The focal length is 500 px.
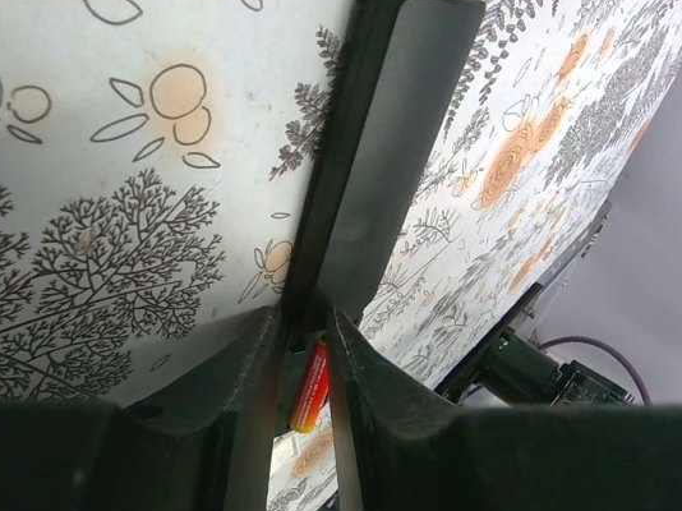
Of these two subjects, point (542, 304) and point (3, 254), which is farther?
point (542, 304)

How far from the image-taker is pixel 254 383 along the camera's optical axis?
87mm

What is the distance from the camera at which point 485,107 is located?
189 mm

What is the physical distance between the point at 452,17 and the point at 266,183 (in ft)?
0.183

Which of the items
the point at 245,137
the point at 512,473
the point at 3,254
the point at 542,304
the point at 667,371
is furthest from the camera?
the point at 667,371

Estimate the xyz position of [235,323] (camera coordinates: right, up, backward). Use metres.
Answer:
(-0.029, -0.019, -0.137)

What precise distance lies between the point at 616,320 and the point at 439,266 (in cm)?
61.0

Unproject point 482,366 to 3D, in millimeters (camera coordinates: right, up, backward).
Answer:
(138, -109, -502)

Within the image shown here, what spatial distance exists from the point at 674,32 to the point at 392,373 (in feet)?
1.367

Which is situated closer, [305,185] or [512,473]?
[512,473]

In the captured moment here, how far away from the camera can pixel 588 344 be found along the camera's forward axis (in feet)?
2.570

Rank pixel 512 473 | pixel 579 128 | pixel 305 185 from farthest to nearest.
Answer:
pixel 579 128, pixel 305 185, pixel 512 473

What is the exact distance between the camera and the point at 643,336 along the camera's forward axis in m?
0.733

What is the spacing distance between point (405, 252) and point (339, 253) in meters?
0.074

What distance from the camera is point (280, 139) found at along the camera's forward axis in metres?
0.111

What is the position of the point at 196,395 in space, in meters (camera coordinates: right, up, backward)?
(-0.023, -0.023, -0.079)

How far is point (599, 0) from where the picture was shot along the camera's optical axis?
8.72 inches

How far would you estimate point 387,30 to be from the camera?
10.5cm

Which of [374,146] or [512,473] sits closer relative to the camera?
[512,473]

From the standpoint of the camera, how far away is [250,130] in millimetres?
103

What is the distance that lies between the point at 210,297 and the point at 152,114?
52 mm

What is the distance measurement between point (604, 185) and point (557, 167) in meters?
0.250

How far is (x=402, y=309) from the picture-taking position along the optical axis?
245 millimetres
